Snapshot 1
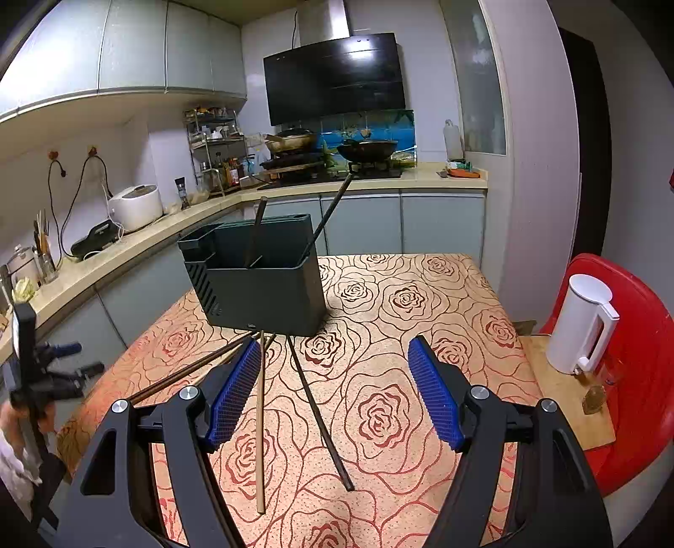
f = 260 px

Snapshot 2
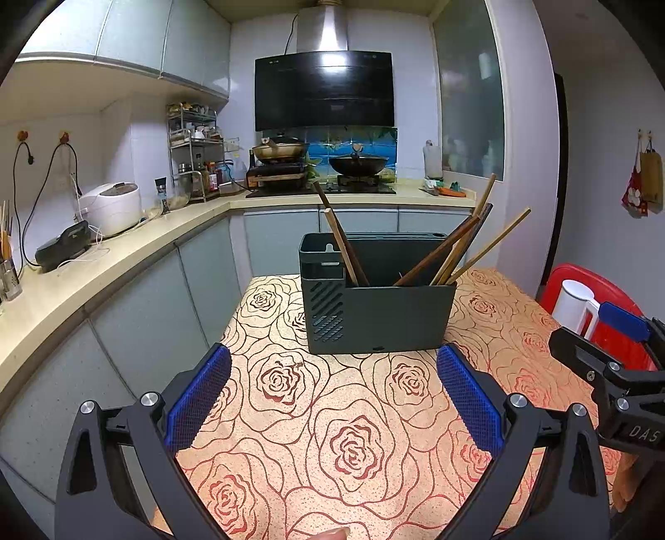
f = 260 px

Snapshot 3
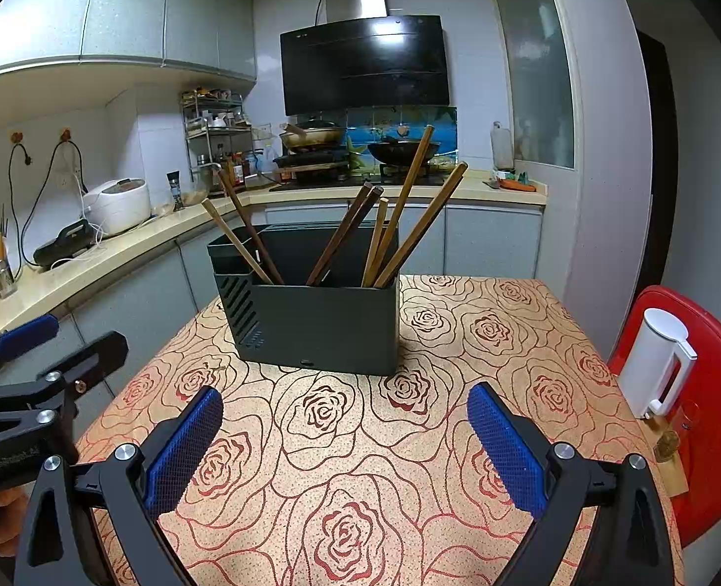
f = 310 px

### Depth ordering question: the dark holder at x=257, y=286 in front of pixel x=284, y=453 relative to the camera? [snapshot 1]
No.

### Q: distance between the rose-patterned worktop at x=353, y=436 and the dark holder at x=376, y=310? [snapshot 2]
About 16.4 cm apart.

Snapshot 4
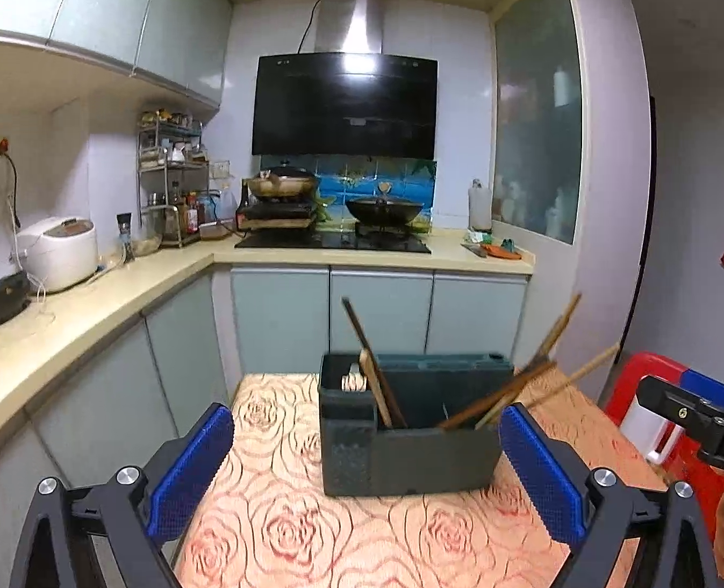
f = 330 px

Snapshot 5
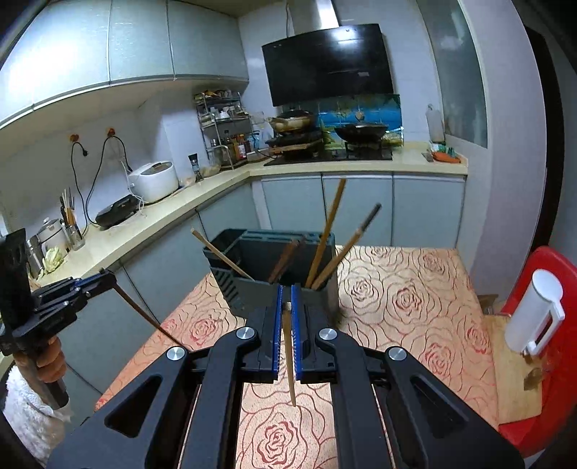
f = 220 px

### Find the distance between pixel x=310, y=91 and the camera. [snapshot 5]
Pixel x=310, y=91 sits about 125.4 cm away.

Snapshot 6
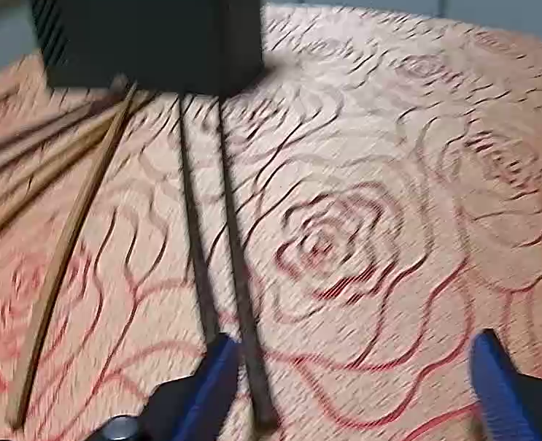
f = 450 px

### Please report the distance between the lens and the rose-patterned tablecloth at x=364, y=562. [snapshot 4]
25.5 cm.

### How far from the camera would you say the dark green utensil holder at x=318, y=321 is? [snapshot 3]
Somewhere near 32.4 cm.

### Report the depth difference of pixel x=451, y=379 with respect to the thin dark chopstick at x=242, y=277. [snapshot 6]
My estimate is -4.7 cm.

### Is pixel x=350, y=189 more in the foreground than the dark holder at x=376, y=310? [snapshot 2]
No.

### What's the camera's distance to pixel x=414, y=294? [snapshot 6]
It's roughly 17.0 cm from the lens.

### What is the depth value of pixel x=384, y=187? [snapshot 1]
Its depth is about 105.5 cm.

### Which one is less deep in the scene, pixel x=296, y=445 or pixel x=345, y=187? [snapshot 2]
Pixel x=296, y=445 is nearer.

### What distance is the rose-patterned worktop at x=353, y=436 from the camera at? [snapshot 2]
Looks like 24.2 cm.

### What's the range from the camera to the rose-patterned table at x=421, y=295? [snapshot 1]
Approximately 43.1 cm.

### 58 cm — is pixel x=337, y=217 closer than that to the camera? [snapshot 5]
No.

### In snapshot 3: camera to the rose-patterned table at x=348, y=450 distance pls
25.3 cm, roughly.

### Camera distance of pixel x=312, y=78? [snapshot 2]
118.9 cm, roughly.

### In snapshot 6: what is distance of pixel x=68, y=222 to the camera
Somewhere near 22.3 cm.

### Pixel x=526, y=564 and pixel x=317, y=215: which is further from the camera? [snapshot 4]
Farther: pixel x=317, y=215

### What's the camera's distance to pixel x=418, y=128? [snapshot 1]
Somewhere near 133.5 cm.

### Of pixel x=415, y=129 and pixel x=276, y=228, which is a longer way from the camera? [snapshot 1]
My answer is pixel x=415, y=129.

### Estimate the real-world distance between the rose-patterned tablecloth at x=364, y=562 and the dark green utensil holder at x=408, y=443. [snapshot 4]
Looks like 13.8 cm.

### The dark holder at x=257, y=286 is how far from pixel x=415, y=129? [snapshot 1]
roughly 147.5 cm

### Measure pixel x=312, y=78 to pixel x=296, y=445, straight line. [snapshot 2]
They're about 166.3 cm apart.

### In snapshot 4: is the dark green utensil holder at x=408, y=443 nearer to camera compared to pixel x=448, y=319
Yes.

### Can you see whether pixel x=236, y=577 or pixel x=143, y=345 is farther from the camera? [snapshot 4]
Probably pixel x=143, y=345.

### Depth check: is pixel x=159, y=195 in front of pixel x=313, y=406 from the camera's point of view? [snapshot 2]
No.

